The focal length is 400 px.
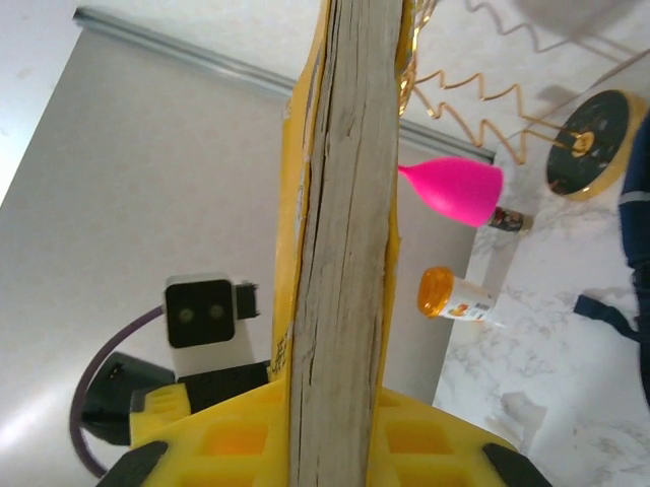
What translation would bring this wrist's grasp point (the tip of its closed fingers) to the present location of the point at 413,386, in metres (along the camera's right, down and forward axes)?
(0.194, 0.268, 0.777)

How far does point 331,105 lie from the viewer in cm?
6.4

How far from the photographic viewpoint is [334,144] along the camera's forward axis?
0.063 metres

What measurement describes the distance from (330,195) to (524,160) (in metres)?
0.784

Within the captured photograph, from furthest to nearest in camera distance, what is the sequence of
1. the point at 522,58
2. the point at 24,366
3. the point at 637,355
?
1. the point at 24,366
2. the point at 522,58
3. the point at 637,355

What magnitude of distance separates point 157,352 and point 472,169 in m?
0.677

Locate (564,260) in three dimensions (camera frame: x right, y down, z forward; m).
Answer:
(0.335, 0.019, 0.556)

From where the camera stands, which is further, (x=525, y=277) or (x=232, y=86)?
(x=232, y=86)

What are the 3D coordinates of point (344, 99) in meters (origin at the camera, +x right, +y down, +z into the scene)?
(0.003, -0.024, 0.064)

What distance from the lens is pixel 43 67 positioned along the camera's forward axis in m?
0.874

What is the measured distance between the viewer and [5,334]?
2.557 ft

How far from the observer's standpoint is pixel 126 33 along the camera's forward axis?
0.807 m

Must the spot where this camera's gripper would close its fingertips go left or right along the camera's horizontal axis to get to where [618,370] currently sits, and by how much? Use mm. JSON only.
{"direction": "right", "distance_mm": 312}

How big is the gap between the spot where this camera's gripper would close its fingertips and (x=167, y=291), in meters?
0.175

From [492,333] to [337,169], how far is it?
68.9 centimetres

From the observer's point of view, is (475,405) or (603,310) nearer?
(603,310)

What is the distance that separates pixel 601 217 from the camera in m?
0.510

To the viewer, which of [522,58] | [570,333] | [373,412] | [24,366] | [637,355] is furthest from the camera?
[24,366]

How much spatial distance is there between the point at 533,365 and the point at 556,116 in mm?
427

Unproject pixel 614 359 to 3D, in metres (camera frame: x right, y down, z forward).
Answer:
(0.315, 0.123, 0.429)

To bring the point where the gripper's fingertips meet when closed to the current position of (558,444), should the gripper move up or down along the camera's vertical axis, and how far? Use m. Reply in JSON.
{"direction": "down", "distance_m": 0.199}

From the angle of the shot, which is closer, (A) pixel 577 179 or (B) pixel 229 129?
(A) pixel 577 179

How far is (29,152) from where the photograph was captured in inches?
31.76

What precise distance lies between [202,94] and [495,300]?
0.711 meters

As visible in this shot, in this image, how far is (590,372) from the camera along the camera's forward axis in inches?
17.90

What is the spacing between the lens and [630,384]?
0.404 meters

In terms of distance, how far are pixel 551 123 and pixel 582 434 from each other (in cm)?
50.6
